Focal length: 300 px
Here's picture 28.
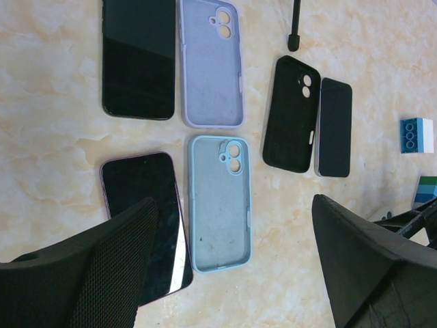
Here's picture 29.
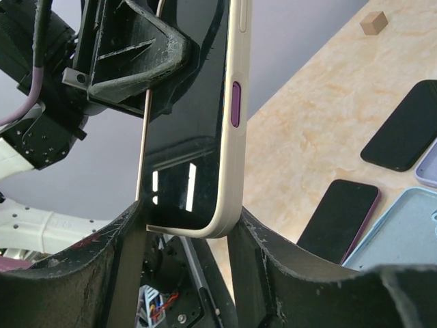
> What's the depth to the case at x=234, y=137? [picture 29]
0.115m
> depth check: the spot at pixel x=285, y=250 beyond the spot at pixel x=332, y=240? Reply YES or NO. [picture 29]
NO
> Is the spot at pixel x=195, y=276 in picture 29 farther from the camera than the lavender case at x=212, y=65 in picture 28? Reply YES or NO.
YES
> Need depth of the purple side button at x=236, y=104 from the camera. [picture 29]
0.116m
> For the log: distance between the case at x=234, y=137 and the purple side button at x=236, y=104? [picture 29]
0.013m
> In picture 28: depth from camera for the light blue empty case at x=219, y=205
0.341m
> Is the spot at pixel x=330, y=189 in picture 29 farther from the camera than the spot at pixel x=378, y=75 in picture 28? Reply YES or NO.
NO
